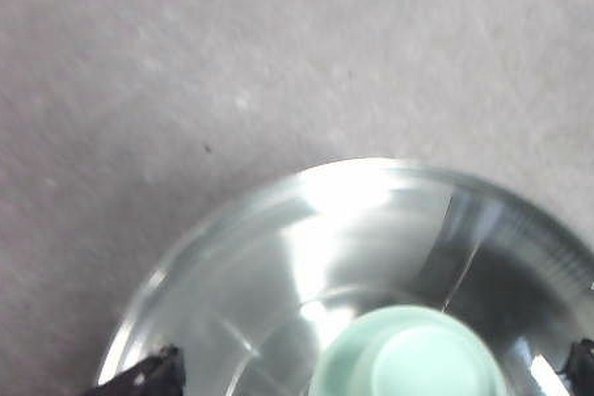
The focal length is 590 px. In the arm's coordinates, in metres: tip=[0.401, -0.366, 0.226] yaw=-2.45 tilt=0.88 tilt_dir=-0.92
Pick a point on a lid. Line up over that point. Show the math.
Lid: pixel (346, 240)
Where the gripper would land: (382, 364)
Gap right in the image ~ -0.009 m
Gap up in the image ~ 0.055 m
Image right, in the arm's axes = (cos(yaw), sin(yaw)) = (cos(-2.45), sin(-2.45)) = (-0.770, -0.638)
Image up, in the arm's axes = (-sin(yaw), cos(yaw)) = (0.638, -0.770)
Move = gap right * image right + gap up * image up = -0.009 * (-0.770, -0.638) + 0.055 * (0.638, -0.770) = (0.042, -0.037) m
New position = tip + move = (0.401, -0.366) + (0.042, -0.037) = (0.443, -0.403) m
Distance to move = sqrt(0.042**2 + (-0.037)**2) = 0.056 m
Lined up before moving (within 0.02 m)? 0.056 >= 0.02, so no
